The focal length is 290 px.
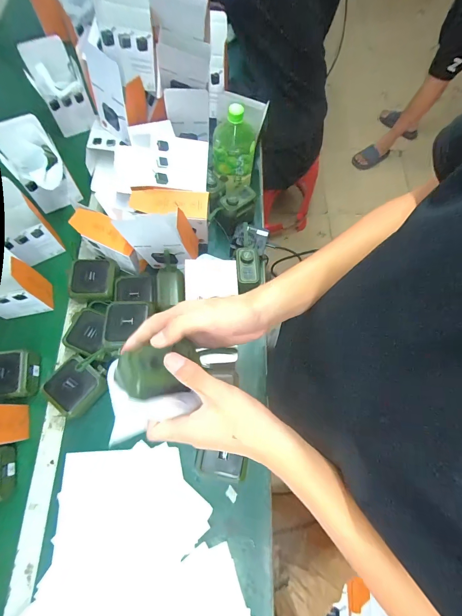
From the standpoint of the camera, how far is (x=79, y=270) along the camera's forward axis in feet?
2.00

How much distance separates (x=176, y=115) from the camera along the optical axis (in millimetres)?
672

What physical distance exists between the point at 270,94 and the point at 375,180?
117.8 cm

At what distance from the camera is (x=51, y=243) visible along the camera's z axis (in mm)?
651

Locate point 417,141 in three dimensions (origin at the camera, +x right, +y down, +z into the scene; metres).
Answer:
(1.161, -1.040, 1.830)

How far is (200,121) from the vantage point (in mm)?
702

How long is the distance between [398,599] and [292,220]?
161.2 centimetres

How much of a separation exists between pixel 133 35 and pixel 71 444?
2.547ft

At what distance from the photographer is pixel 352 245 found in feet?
1.07

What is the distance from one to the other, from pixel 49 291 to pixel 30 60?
0.52 metres

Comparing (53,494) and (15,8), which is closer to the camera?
(53,494)

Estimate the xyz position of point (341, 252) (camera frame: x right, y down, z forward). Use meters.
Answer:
(0.124, -0.062, 0.328)

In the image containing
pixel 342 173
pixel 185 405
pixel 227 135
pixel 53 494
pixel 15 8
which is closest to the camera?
pixel 185 405

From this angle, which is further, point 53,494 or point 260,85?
point 260,85

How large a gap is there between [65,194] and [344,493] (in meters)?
0.78

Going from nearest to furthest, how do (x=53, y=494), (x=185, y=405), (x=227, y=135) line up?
(x=185, y=405) → (x=53, y=494) → (x=227, y=135)

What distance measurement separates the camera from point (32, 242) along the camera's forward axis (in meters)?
0.62

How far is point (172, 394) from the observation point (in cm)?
32.6

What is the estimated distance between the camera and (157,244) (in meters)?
0.53

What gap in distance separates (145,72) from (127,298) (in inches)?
18.46

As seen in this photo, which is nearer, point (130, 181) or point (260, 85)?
point (130, 181)

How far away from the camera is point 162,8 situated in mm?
522

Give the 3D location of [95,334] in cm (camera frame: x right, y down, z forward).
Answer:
(-26.1, 5.2, 56.5)
